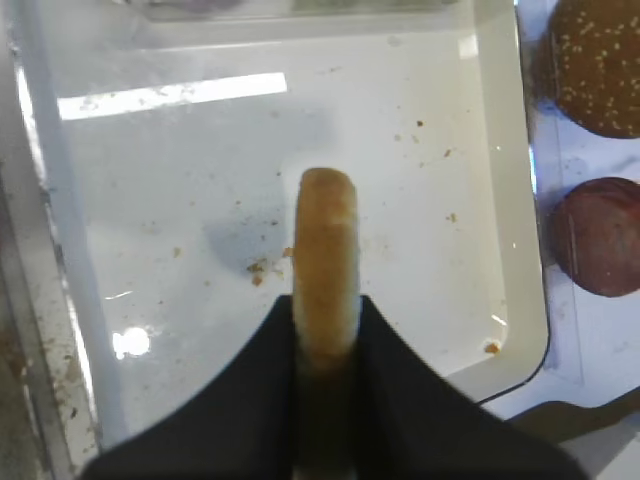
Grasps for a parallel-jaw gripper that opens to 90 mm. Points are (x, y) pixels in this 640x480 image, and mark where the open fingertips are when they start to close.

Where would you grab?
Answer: [[54, 380], [116, 366]]

